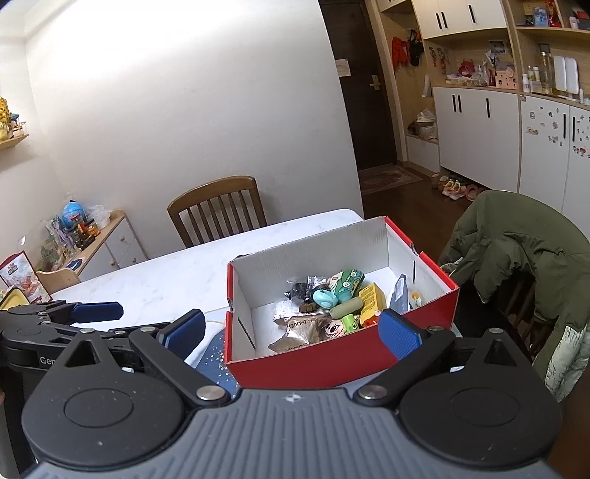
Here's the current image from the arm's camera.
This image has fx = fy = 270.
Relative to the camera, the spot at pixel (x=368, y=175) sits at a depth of 298.7 cm.
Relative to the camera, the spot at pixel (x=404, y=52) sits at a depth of 228.4 cm.
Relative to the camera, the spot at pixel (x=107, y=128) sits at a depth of 108.1 cm.
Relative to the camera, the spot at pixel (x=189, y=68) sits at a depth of 104.7 cm.
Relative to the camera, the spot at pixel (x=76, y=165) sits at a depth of 111.9 cm.
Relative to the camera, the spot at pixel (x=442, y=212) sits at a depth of 201.7 cm.
